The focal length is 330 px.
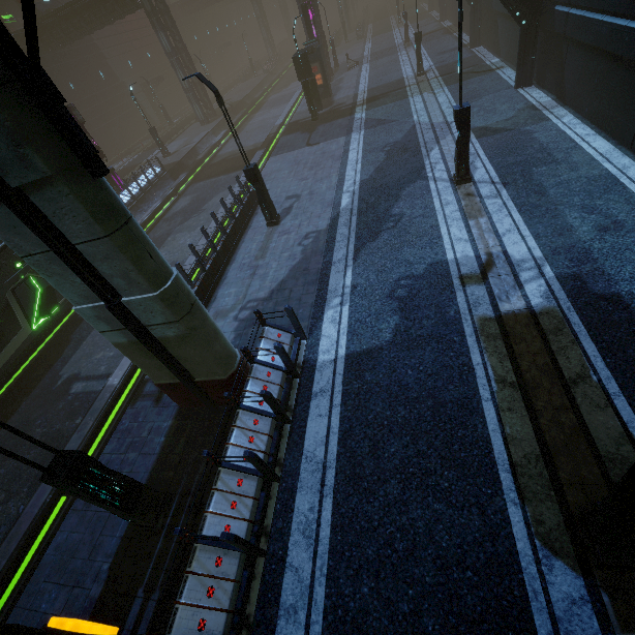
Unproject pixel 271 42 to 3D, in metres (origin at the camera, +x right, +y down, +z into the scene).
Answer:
(-8.33, -49.78, 60.37)

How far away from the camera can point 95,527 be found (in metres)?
6.91

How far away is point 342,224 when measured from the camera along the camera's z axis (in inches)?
496

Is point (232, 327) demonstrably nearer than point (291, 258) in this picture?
Yes

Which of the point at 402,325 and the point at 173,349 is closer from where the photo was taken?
the point at 173,349

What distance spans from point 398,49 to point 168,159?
25563 mm

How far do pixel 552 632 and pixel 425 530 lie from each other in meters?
1.75

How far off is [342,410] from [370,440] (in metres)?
0.91

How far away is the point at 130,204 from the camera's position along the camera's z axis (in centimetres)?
2299

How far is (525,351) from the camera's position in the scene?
267 inches

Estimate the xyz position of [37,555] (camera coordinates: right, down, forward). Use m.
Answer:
(-6.65, 5.67, 7.83)

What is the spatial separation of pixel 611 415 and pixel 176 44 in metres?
44.8

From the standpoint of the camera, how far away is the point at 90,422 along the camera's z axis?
382 inches

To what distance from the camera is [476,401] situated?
639 cm

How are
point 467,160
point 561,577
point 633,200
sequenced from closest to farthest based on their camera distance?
1. point 561,577
2. point 633,200
3. point 467,160

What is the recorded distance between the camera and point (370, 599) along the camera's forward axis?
4820mm

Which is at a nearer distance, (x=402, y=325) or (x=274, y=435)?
(x=274, y=435)

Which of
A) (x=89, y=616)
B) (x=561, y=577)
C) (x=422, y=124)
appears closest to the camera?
(x=561, y=577)

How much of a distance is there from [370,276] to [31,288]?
551 inches

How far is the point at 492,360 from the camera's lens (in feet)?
22.6

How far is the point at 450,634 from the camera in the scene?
434 centimetres

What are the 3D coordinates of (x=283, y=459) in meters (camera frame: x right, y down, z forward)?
(-0.68, 2.89, 6.70)

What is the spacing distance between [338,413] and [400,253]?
219 inches
